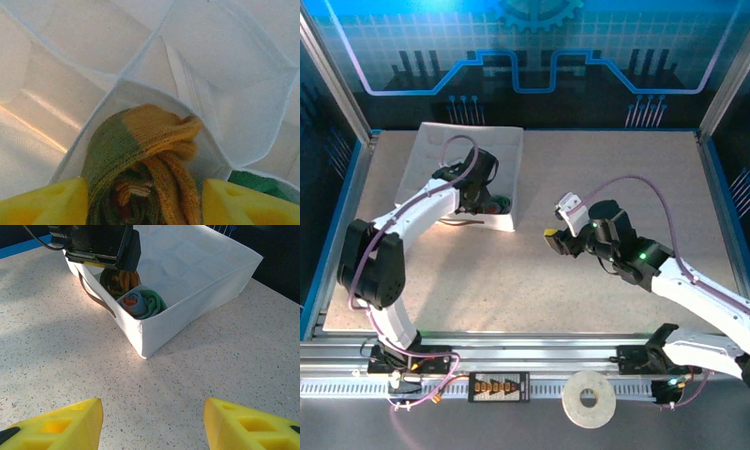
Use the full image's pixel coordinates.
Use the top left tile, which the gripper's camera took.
Aligning the claw with the olive-green sock at x=141, y=194 in the gripper's frame takes one millimetre to the left and eleven millimetres down.
Along the tool axis, the olive-green sock at x=141, y=194 sits beyond the tool tip by nine millimetres.
